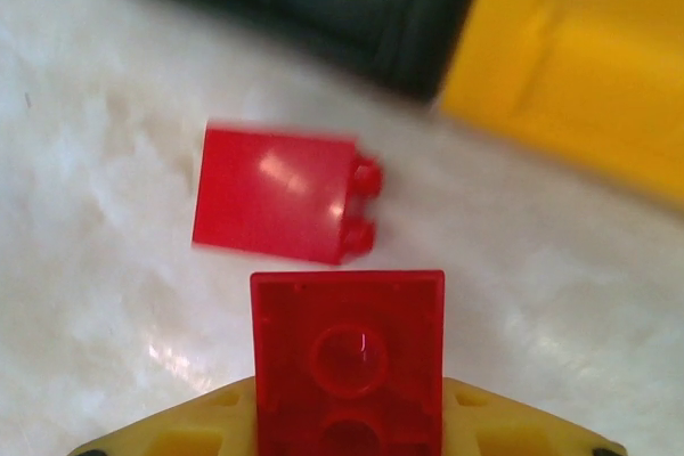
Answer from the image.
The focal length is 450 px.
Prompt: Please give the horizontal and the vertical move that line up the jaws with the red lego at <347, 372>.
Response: right 0.0 inches, up 0.8 inches

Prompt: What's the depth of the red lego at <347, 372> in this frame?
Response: approximately 2.8 inches

